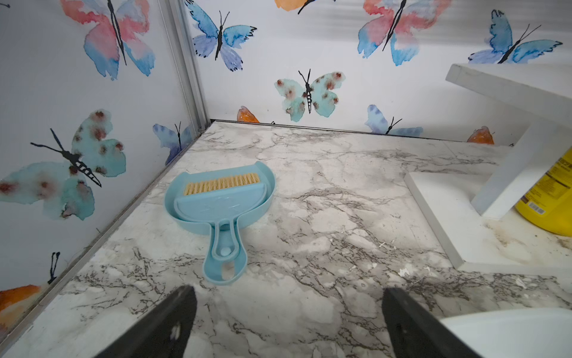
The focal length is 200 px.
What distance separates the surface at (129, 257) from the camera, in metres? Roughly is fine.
0.23

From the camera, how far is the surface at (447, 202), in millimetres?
274

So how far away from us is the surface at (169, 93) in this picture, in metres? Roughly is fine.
0.41

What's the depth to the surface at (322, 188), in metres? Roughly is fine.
0.32

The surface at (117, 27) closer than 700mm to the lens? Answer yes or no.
yes

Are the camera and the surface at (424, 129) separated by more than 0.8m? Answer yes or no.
no

